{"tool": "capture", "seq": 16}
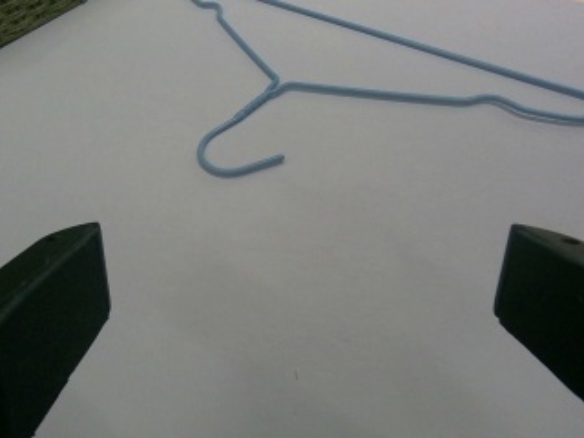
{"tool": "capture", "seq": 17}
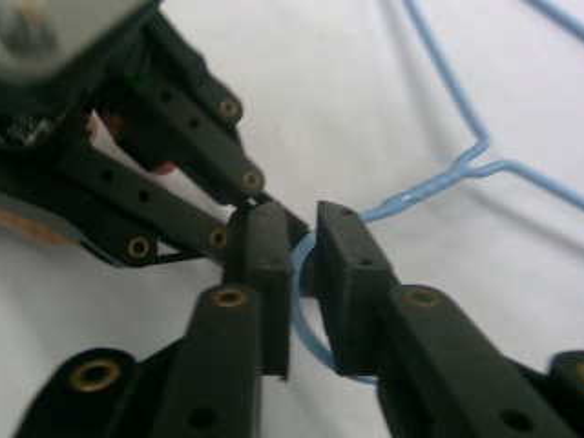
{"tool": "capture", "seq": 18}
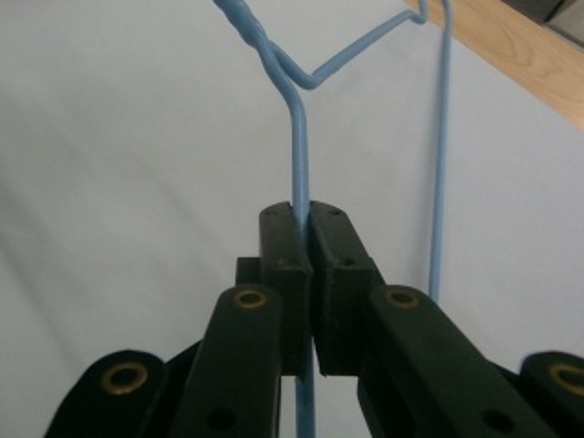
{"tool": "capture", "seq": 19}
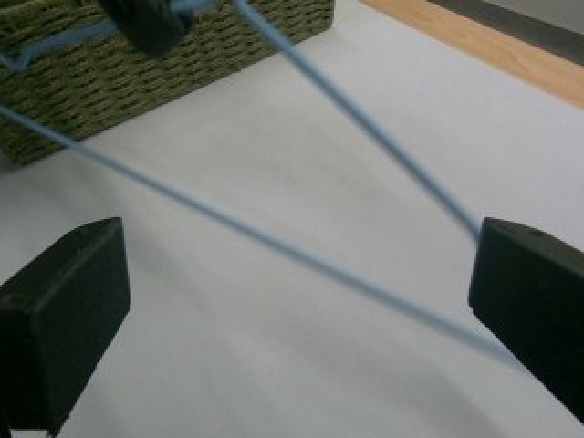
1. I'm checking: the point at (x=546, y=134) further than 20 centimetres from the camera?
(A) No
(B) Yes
(B) Yes
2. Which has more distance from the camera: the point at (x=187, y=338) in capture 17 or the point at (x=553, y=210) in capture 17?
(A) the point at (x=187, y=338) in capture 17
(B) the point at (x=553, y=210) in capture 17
(B) the point at (x=553, y=210) in capture 17
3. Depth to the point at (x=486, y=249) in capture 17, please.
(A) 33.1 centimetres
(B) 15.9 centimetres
(B) 15.9 centimetres
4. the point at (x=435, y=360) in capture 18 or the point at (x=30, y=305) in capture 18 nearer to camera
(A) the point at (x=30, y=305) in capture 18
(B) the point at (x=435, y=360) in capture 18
(B) the point at (x=435, y=360) in capture 18
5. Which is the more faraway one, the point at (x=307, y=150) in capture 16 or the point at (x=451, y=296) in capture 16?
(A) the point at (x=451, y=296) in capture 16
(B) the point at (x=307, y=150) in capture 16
(B) the point at (x=307, y=150) in capture 16
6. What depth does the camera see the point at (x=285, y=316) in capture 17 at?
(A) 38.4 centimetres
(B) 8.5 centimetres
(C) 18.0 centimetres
(B) 8.5 centimetres
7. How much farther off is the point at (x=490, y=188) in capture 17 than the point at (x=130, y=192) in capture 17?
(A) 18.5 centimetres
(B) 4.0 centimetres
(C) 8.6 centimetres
(C) 8.6 centimetres
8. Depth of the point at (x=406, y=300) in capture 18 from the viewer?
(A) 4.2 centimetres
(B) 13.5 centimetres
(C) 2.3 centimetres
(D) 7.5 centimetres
(D) 7.5 centimetres
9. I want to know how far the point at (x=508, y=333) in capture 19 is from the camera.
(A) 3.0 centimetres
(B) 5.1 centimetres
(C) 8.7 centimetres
(C) 8.7 centimetres
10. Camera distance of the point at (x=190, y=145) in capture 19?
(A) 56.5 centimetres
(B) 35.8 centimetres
(B) 35.8 centimetres
